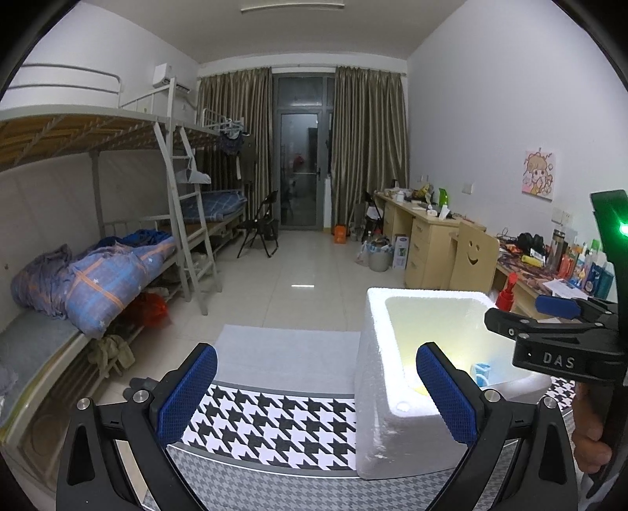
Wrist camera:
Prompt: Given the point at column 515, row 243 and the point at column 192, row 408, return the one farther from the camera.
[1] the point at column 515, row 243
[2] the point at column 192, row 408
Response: [1] the point at column 515, row 243

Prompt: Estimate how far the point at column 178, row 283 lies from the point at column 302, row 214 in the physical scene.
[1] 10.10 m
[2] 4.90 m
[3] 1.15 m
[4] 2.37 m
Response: [4] 2.37 m

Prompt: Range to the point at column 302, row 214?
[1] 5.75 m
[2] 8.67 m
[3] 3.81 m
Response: [3] 3.81 m

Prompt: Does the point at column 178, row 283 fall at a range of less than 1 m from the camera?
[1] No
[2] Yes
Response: [1] No

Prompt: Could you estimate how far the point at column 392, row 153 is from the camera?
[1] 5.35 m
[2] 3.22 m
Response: [2] 3.22 m

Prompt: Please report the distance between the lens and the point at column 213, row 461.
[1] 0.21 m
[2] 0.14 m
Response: [1] 0.21 m

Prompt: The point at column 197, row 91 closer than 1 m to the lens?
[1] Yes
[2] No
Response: [2] No

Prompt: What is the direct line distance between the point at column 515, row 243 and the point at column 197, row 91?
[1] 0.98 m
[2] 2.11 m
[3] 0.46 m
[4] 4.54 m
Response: [4] 4.54 m

